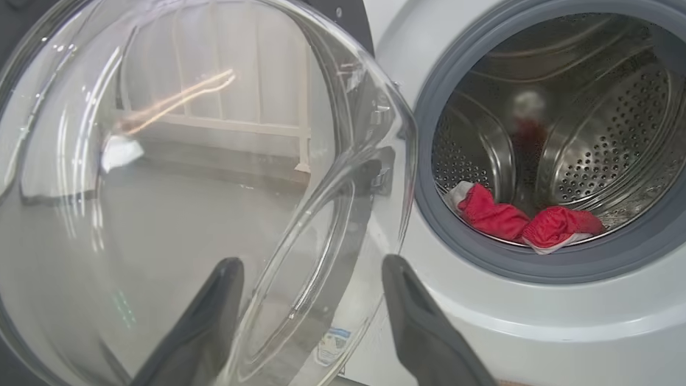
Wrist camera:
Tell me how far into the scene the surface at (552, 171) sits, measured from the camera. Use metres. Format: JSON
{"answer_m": 0.700}
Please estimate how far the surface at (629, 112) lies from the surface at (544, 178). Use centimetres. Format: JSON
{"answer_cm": 16.5}
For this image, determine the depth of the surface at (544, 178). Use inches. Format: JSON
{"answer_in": 27.9}
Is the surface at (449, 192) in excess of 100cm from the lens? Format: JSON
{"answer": false}
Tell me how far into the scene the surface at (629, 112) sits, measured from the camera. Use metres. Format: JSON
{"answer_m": 0.625}
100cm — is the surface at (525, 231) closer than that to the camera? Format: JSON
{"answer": true}
